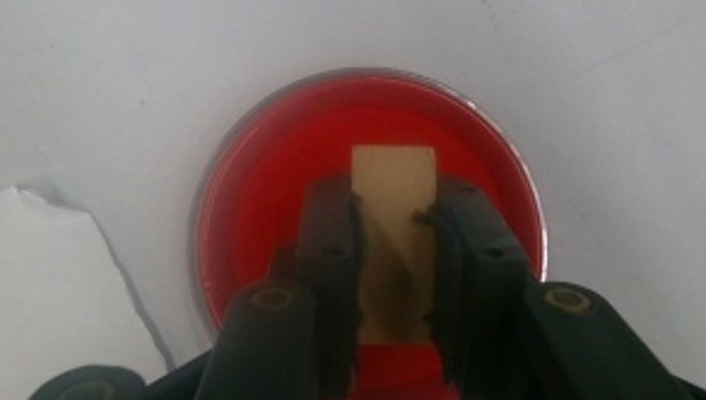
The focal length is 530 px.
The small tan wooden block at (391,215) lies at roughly 93 millimetres from the camera.
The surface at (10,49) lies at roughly 125 millimetres from the camera.
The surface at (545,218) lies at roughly 134 millimetres from the camera.
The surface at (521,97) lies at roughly 136 millimetres from the camera.
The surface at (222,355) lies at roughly 62 millimetres from the camera.
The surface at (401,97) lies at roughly 119 millimetres from the camera.
